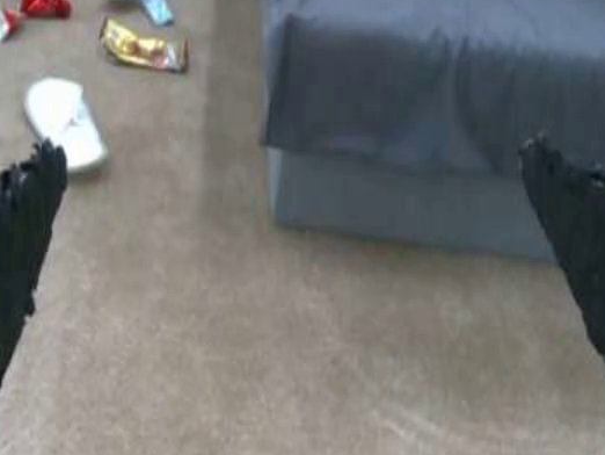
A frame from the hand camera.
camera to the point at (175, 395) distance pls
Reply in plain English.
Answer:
From the look of it, the point at (175, 395) is 683 millimeters from the camera.
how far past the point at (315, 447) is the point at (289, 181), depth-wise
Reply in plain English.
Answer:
The extra depth of the point at (289, 181) over the point at (315, 447) is 213 millimeters.
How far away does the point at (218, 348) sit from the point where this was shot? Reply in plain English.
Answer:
The point at (218, 348) appears at a camera distance of 743 millimeters.
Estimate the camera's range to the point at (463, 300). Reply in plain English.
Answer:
Along the camera's viewing axis, the point at (463, 300) is 892 millimeters out.
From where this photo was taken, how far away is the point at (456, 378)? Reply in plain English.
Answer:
The distance from the camera to the point at (456, 378) is 787 millimeters.
